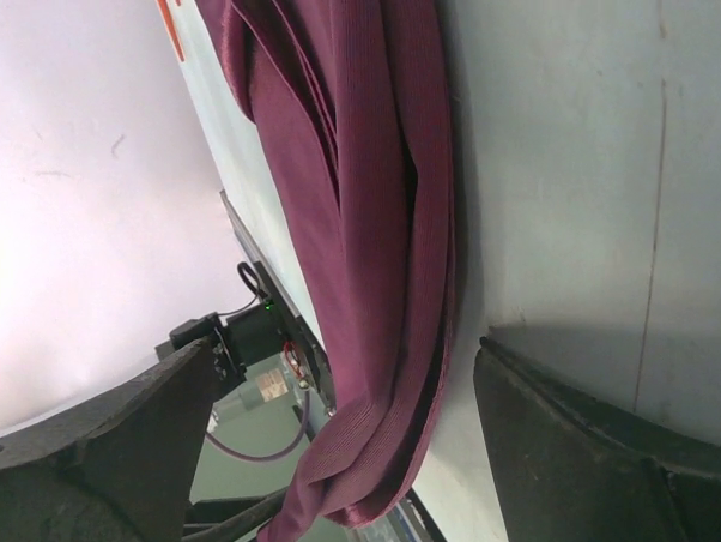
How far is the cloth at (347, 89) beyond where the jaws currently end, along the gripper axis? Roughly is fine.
0.02 m ahead.
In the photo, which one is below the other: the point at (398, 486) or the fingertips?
In the photo, the point at (398, 486) is below the fingertips.
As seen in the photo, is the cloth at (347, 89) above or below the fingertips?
In the photo, the cloth at (347, 89) is above the fingertips.
